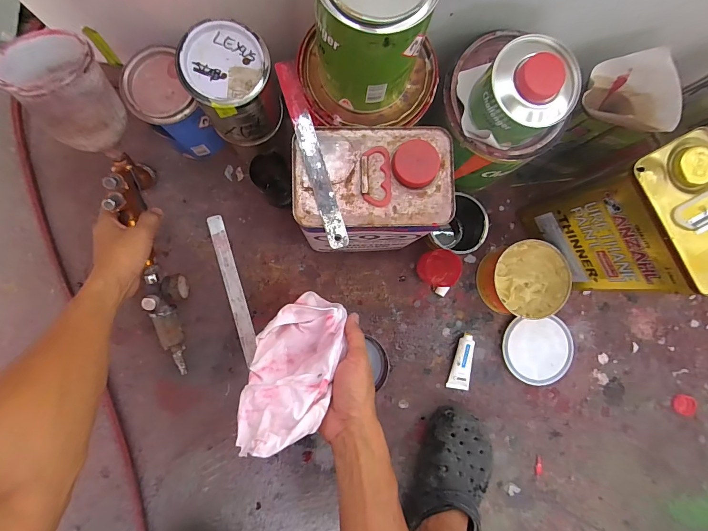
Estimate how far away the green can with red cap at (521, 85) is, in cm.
40.6
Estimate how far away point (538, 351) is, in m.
0.60
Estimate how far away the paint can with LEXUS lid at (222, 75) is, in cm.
44.2
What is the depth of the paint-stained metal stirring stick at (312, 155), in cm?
35.9
